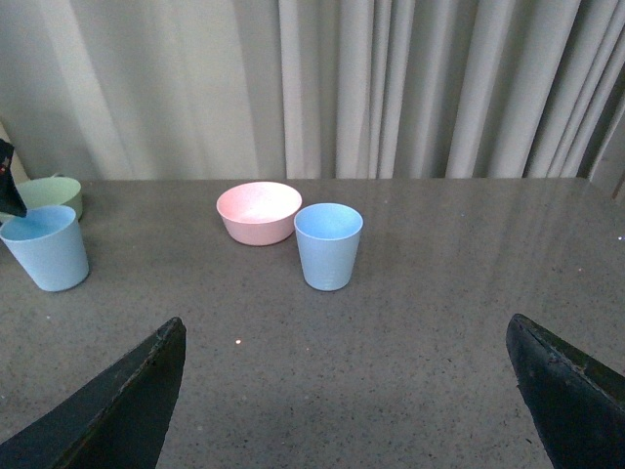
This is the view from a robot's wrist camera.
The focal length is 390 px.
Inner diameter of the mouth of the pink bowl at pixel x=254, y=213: 11.3cm
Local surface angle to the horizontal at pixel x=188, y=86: 84°
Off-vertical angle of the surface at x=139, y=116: 6°
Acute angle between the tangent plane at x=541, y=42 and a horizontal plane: 84°
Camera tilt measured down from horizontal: 33°
